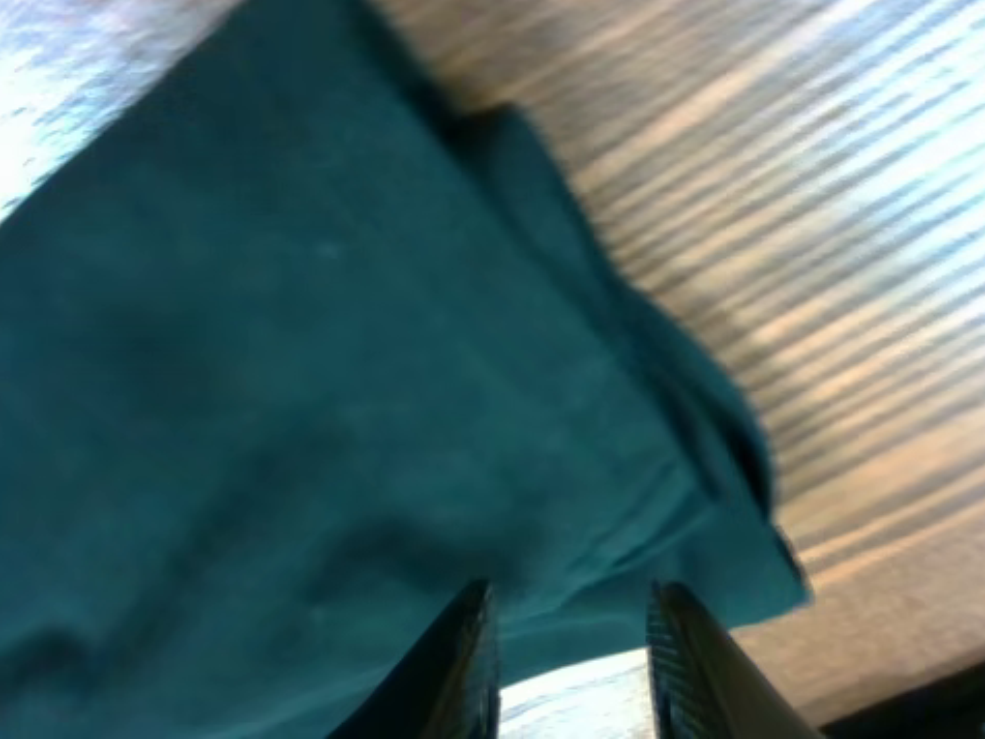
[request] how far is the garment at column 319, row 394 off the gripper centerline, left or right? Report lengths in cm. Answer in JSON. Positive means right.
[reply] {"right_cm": -5.6}
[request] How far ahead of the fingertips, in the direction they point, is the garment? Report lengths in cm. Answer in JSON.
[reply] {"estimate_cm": 5.2}
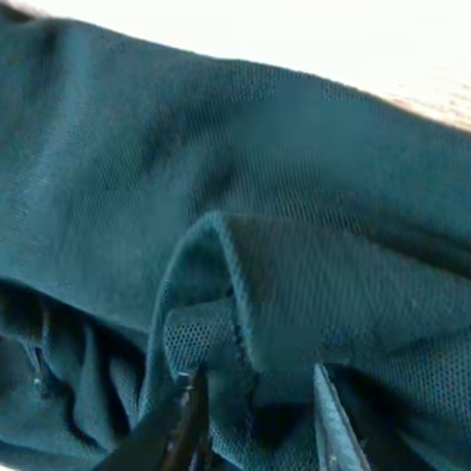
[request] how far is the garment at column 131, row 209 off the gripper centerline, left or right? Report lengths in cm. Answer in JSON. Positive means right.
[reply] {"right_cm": -3.5}
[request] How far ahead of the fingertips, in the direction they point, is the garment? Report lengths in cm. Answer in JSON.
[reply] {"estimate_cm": 3.2}
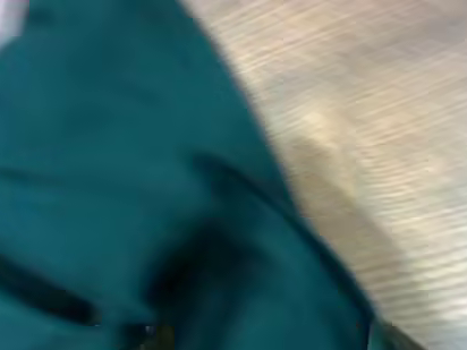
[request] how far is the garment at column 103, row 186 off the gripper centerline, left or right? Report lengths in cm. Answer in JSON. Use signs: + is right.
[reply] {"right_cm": -9.5}
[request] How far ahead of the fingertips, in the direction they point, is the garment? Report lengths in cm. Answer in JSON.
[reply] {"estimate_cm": 10.9}
